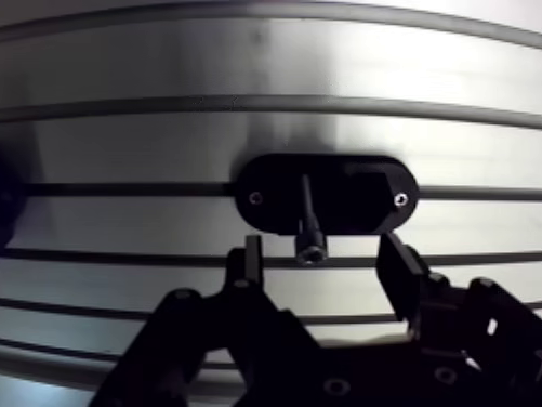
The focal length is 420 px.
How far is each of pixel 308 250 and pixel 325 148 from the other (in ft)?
0.21

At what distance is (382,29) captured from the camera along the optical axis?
0.20m

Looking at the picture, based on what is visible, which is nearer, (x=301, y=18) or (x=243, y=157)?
(x=301, y=18)

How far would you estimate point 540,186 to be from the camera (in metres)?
0.24

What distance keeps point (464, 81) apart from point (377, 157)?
0.07 metres

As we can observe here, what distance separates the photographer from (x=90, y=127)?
0.22m

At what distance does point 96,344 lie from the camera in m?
0.29

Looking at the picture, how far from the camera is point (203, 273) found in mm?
262

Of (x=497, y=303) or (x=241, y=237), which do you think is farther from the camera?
(x=241, y=237)

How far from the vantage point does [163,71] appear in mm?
204

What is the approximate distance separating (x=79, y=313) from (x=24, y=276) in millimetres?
51

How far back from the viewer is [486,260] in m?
0.27

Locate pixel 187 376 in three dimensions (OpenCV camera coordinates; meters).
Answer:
(-0.025, 0.053, 0.119)

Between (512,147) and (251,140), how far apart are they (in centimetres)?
16.0

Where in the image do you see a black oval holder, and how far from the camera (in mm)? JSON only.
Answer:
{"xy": [366, 195], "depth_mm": 227}

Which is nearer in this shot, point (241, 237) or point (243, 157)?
point (243, 157)

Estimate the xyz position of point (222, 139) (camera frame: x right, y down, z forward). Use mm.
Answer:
(-26, -35, 222)

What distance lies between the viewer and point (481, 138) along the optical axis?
222 millimetres
